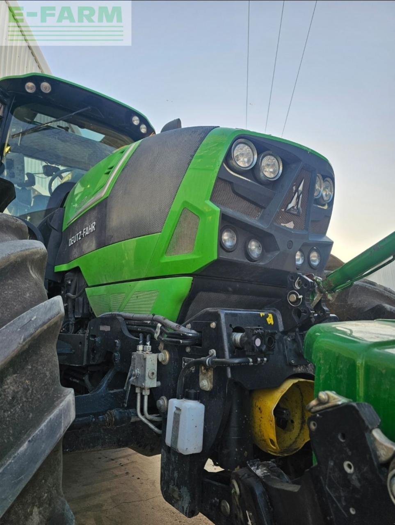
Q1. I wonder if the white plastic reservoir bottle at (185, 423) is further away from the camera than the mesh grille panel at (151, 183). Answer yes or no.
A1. no

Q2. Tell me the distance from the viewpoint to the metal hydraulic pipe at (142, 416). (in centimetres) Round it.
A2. It's about 269 centimetres away.

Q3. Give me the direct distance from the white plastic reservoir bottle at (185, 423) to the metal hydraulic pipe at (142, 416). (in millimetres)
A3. Looks like 359 millimetres.

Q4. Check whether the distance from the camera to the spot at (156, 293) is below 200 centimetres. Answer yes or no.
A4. no

